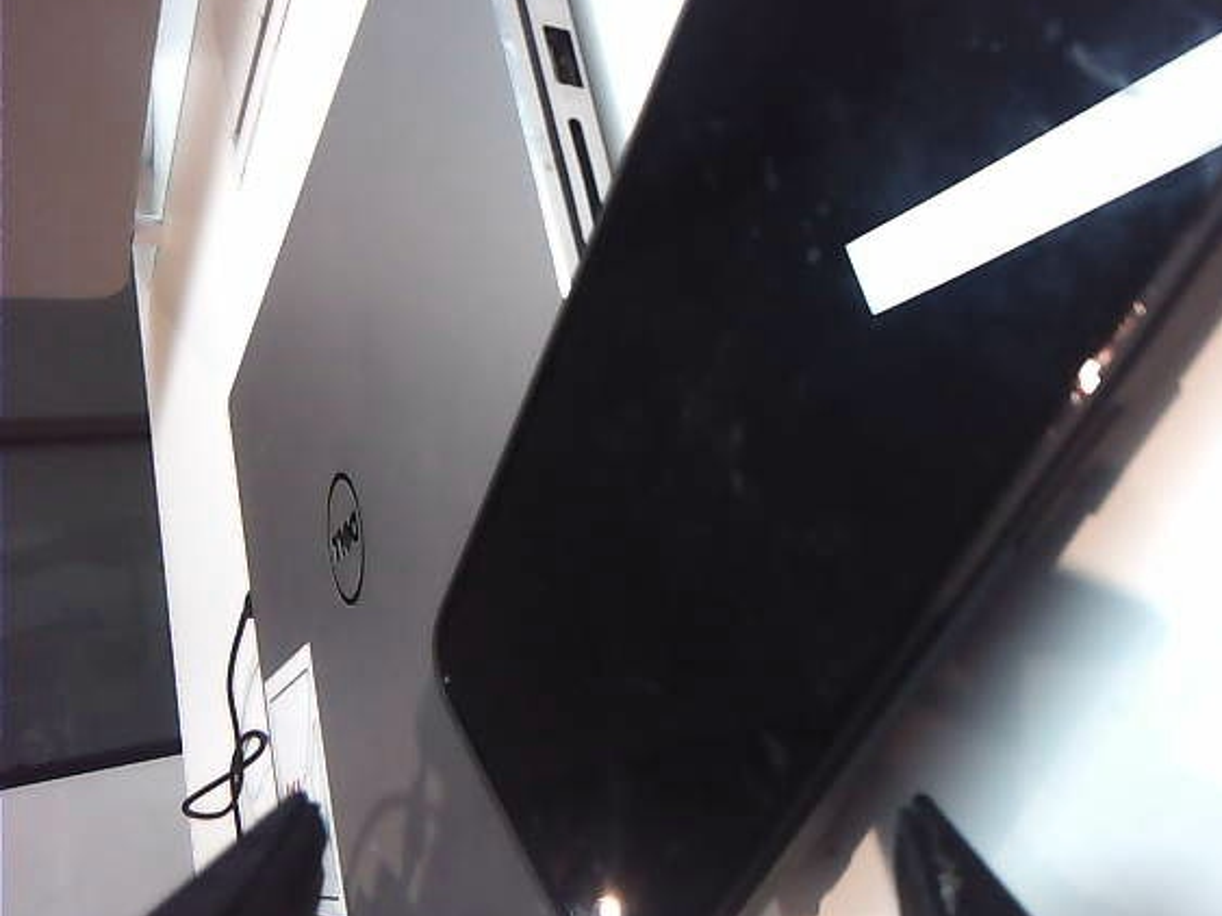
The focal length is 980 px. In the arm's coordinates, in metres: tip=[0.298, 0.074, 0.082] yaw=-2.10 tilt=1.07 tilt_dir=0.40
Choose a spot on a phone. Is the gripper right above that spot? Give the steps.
Phone: at (951, 185)
Where the gripper would land: (865, 775)
Offset right in the image ≈ 0.011 m
Offset up in the image ≈ 0.066 m
Image right, in the arm's axes = (cos(yaw), sin(yaw)) = (cos(-2.10), sin(-2.10)) = (-0.505, -0.863)
Image up, in the arm's axes = (-sin(yaw), cos(yaw)) = (0.863, -0.505)
Move = offset right × image right + offset up × image up = 0.011 × (-0.505, -0.863) + 0.066 × (0.863, -0.505) = (0.051, -0.043) m
New position = tip + move = (0.298, 0.074) + (0.051, -0.043) = (0.349, 0.031) m
Distance to move = √(0.051² + (-0.043)²) = 0.067 m
Lined up (within 0.02 m)? 0.067 ≥ 0.02, so no
